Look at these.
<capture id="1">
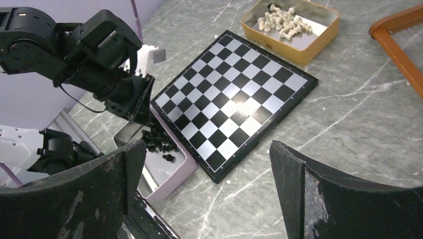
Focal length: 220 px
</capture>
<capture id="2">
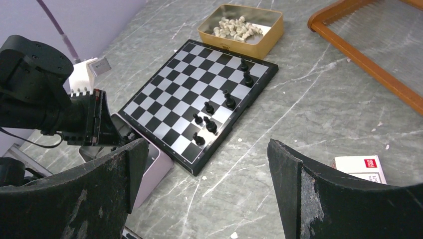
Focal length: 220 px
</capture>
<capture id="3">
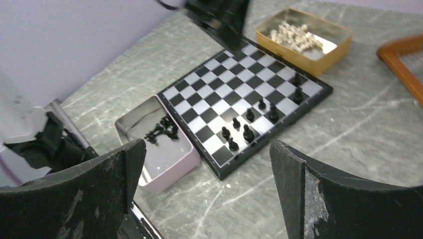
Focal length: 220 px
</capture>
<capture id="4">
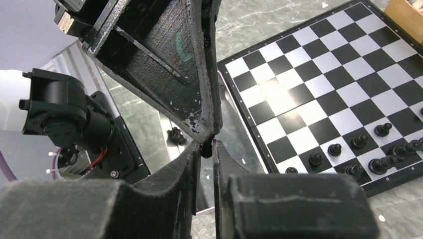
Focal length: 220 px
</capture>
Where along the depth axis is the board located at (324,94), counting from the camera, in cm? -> 31.7 centimeters from the camera.
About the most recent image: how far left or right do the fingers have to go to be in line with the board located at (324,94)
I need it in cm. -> Just about 16.6 centimeters right.
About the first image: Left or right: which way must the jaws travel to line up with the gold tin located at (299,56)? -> Right, that's it.
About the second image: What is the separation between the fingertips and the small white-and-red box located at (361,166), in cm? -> I'd put it at 24.5 centimeters.
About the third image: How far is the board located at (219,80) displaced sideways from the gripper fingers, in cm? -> 1.5 centimeters right.
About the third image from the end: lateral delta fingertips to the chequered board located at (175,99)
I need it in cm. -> It's 8.7 centimeters left.
